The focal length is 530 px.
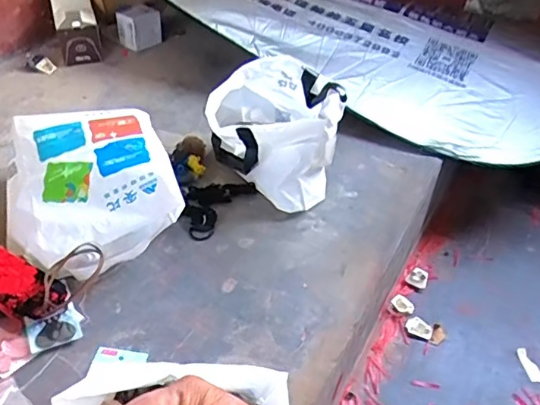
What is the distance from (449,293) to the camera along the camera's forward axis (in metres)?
1.148

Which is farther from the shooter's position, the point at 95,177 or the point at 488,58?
the point at 488,58

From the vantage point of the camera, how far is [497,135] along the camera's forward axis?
1259 millimetres

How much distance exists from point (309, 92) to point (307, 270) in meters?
0.378

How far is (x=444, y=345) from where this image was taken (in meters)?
1.056

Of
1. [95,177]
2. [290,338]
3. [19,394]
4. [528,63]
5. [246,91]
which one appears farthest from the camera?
[528,63]

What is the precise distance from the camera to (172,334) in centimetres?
82.6

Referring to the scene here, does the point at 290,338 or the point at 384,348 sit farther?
the point at 384,348

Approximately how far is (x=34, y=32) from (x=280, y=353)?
4.420 feet

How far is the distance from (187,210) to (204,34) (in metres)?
0.836

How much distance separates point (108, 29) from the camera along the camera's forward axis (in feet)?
5.478

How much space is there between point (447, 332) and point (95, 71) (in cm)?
117.3

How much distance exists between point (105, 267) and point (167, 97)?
2.237 feet

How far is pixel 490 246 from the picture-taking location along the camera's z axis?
4.104 ft

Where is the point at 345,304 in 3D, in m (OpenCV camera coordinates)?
(0.124, 0.168, 0.876)

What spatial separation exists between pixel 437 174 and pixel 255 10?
2.491 feet

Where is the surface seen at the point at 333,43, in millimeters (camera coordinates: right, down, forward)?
(178, -446, 1494)

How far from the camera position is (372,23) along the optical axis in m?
1.639

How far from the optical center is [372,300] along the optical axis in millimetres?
921

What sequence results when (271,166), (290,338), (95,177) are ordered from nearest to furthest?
(290,338) → (95,177) → (271,166)

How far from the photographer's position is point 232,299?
88.5cm

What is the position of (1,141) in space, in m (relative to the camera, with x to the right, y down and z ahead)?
(-0.623, -0.141, 1.216)

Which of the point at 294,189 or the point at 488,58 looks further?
the point at 488,58
